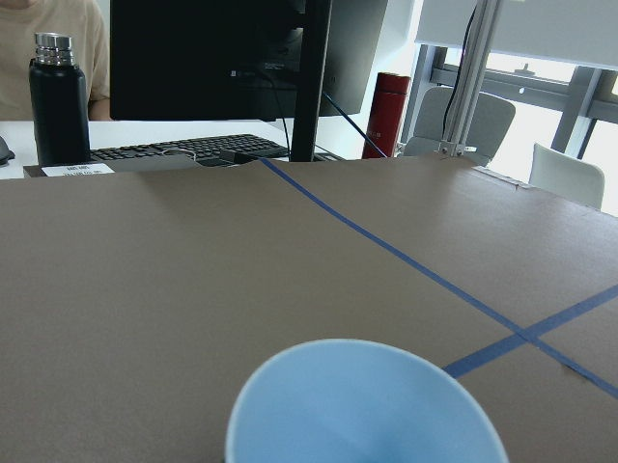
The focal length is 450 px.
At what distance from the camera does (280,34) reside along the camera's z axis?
696 millimetres

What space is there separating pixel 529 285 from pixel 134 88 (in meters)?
0.526

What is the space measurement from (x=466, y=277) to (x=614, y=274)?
17.4cm

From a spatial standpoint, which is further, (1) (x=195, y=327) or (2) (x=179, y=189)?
(2) (x=179, y=189)

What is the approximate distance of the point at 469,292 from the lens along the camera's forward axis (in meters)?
0.373

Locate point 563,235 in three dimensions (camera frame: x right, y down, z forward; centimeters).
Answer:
(30.2, 0.7, 52.9)

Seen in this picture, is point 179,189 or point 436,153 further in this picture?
point 436,153

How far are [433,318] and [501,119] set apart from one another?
1867mm

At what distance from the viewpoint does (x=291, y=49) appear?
2.372ft

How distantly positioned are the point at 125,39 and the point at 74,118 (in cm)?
14.5

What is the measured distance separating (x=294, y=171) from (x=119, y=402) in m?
0.434

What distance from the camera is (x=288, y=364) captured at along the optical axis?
18.3 cm

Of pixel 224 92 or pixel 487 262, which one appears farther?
pixel 224 92

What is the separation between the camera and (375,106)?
842 millimetres

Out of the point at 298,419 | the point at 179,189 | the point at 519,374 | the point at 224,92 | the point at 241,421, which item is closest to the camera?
the point at 241,421

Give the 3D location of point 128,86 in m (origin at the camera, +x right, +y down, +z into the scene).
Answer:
(-0.236, -0.188, 0.582)

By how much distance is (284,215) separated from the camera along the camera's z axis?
46.9cm

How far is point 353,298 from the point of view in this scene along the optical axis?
338 millimetres

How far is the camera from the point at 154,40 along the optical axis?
57.7cm

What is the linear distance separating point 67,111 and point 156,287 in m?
0.426

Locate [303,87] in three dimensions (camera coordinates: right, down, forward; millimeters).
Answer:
(-9, -218, 680)

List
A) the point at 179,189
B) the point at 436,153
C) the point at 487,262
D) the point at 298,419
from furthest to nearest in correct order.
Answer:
the point at 436,153
the point at 179,189
the point at 487,262
the point at 298,419

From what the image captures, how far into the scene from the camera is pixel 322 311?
31.8cm
